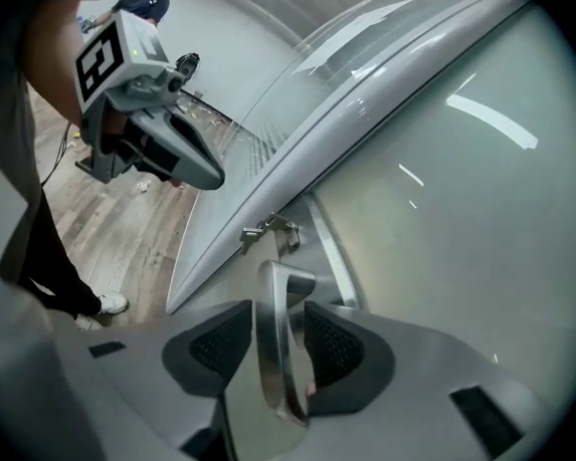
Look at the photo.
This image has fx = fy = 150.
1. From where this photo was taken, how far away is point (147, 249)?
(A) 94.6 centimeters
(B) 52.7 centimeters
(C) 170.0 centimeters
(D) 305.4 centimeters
(A)
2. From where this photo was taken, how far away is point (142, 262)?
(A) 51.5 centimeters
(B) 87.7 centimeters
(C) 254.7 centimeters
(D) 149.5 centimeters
(B)
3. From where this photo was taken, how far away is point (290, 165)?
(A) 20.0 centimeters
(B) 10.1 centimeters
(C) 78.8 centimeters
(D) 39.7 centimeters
(A)
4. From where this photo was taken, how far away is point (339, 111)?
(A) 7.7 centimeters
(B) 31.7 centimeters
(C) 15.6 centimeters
(C)
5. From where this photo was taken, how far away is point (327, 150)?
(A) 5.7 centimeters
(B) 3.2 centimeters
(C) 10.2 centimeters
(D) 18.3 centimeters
(D)
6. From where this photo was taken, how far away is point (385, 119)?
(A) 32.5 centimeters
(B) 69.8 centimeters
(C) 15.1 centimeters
(C)
